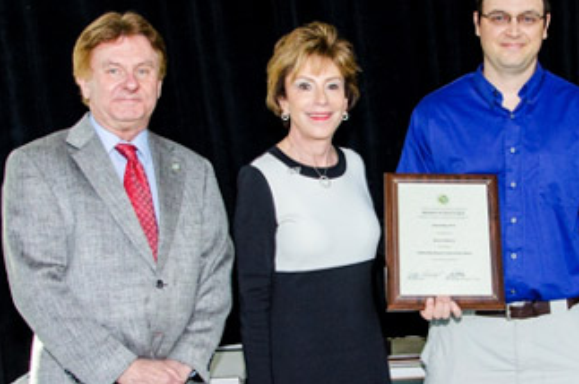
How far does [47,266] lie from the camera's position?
6.22 ft

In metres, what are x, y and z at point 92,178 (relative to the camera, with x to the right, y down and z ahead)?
(-0.46, -0.03, 1.92)

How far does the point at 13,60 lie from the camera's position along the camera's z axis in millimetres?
3083

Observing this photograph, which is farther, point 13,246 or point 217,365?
point 217,365

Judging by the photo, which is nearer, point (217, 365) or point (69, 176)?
point (69, 176)

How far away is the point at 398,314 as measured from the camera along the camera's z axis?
3136 mm

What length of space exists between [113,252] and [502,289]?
947 mm

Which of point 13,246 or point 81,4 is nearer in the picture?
point 13,246

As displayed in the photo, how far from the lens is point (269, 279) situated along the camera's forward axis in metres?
1.89

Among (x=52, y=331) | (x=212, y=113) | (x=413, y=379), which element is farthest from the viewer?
(x=212, y=113)

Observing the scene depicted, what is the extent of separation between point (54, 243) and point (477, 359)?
1.08 meters

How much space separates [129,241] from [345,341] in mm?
571

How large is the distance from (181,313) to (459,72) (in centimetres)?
162

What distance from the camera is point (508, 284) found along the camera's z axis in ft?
6.55

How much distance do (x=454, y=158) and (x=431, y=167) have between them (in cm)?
8

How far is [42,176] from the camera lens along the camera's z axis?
1.91m

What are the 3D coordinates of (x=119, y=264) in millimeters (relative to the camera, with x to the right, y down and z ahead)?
(-396, 173, 1902)

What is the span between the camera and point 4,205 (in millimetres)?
1943

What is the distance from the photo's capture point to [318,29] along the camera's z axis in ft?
6.54

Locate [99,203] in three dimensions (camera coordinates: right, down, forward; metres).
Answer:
(-0.44, 0.03, 1.91)

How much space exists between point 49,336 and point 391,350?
49.0 inches

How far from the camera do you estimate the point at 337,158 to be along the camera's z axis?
6.72 ft

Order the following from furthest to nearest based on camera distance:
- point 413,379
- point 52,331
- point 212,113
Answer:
point 212,113 > point 413,379 > point 52,331
